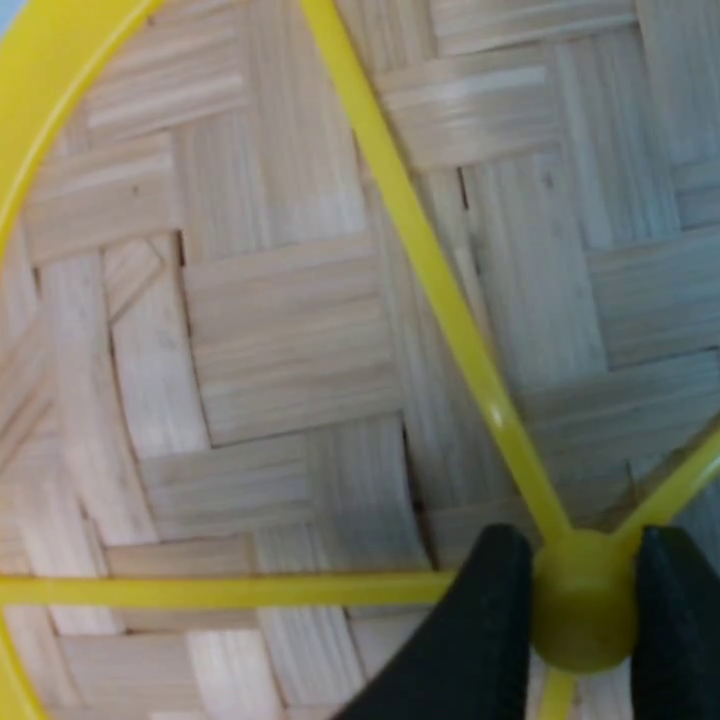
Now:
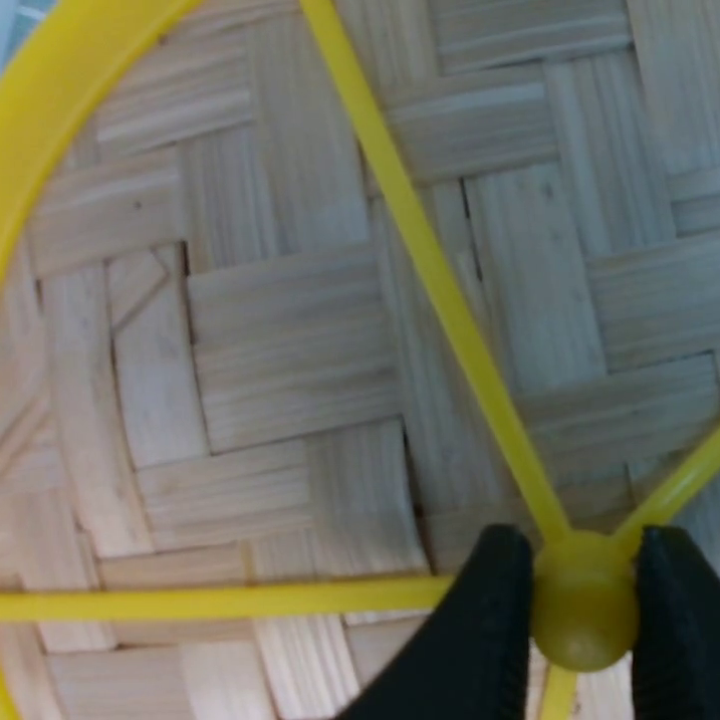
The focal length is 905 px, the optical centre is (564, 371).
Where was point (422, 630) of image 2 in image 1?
on the gripper
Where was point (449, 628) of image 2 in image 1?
on the gripper
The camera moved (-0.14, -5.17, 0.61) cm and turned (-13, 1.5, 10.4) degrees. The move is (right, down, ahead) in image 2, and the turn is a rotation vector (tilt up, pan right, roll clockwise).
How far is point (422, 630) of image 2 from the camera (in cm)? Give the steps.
Same point in image 1: it moves with the camera, so can't triangulate
Depth ≈ 8.9 cm
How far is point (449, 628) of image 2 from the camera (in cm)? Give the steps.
Same point in image 1: it moves with the camera, so can't triangulate
Depth ≈ 8.9 cm
